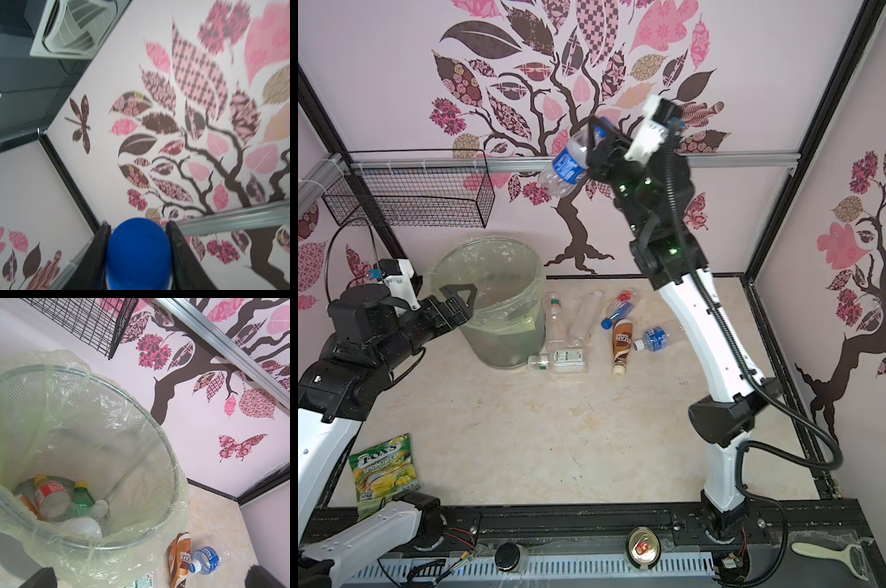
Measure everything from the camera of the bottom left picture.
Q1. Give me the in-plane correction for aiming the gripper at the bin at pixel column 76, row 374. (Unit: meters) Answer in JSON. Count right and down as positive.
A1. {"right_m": -0.109, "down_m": -0.064}

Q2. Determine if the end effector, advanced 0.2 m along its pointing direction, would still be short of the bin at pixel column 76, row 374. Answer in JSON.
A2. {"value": true}

